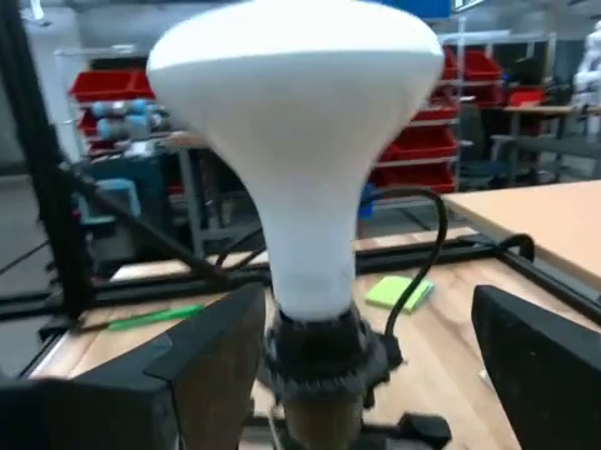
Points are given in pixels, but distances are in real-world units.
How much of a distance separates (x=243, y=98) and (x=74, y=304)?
0.649 m

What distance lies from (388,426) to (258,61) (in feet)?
1.029

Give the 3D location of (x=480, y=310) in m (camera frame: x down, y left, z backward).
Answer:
(0.022, -0.045, -0.099)

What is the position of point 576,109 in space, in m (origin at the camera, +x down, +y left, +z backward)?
(-0.880, -2.094, -2.898)

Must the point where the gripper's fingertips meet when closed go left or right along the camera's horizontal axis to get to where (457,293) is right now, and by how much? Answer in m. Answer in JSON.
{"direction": "right", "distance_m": 0.224}

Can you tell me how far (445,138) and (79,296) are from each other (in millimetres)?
3316

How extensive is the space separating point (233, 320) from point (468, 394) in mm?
404

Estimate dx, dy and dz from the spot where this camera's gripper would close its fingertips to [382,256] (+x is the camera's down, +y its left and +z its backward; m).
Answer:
(0.040, -0.134, -0.635)

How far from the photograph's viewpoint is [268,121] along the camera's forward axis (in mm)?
138

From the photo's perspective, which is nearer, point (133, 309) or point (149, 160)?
point (133, 309)

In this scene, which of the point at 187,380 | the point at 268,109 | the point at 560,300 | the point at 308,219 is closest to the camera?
the point at 187,380

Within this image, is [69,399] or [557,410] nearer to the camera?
[69,399]

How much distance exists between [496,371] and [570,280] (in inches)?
27.86

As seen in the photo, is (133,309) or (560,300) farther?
(133,309)

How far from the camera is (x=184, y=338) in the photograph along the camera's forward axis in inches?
2.85

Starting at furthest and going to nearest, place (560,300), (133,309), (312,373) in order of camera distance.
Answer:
(133,309) > (560,300) > (312,373)

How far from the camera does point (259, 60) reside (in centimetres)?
12.5

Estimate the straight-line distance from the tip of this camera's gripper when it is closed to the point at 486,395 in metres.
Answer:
0.371

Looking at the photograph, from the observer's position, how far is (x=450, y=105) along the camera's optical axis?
336.3 centimetres

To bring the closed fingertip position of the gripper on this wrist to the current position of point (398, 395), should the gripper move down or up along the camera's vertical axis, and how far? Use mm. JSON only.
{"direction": "down", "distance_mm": 160}

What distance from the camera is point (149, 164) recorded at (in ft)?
7.559

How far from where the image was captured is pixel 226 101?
0.136 meters

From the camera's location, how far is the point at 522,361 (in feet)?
0.260

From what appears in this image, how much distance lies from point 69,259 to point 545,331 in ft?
2.281

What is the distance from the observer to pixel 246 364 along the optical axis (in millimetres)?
88

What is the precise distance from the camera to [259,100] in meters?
0.132

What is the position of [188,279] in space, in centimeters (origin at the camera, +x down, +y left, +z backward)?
(9.3, 18.9, -70.9)
